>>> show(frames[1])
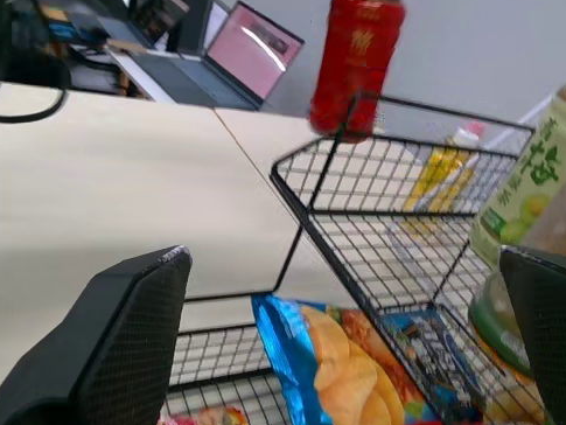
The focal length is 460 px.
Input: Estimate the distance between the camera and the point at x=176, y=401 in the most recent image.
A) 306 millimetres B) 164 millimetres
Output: A
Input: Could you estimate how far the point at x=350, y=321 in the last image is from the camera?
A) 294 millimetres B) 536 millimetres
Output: A
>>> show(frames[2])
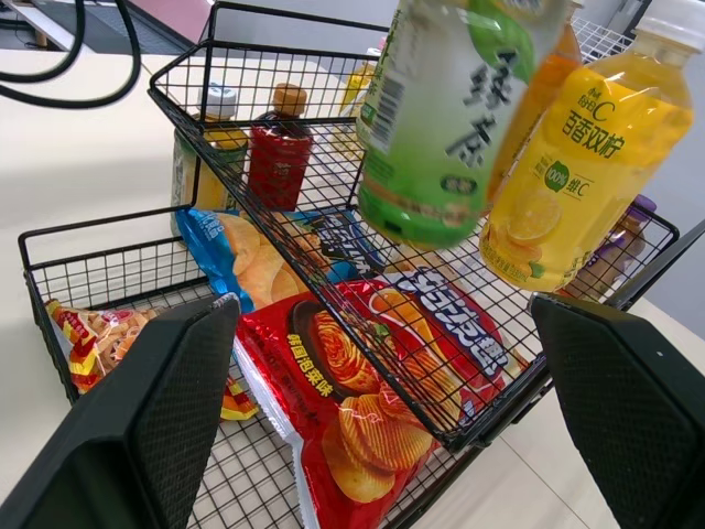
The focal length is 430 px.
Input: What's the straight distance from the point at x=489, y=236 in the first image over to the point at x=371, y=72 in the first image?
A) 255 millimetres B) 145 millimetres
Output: B
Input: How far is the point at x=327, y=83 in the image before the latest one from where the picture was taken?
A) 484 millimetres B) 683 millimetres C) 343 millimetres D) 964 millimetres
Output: C
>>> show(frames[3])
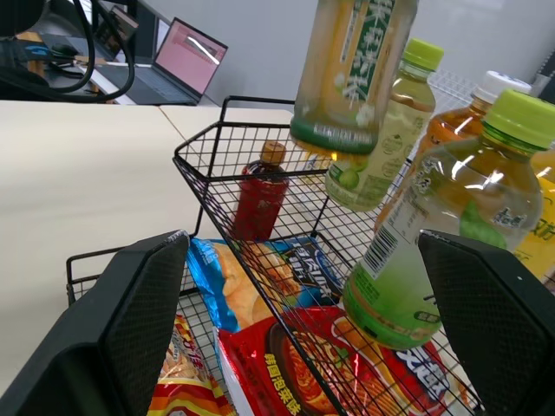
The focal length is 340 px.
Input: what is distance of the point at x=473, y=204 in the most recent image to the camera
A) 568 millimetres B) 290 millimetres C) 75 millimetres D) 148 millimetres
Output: D
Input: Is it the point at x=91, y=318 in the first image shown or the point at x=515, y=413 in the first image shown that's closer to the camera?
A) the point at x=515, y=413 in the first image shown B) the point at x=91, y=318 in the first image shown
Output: B
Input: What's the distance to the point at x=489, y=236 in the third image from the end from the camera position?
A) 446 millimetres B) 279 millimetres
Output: B
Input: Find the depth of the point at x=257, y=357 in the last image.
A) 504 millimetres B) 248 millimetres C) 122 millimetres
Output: B
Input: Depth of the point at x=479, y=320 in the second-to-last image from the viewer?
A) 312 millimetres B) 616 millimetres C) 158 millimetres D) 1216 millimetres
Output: A
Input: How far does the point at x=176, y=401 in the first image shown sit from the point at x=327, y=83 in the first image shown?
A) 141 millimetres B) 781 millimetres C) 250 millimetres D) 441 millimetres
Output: C
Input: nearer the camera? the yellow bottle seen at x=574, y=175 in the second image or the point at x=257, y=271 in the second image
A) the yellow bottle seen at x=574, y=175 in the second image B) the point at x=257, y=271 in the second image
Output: A
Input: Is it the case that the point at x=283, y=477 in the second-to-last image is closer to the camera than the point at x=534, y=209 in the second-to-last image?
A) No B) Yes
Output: A
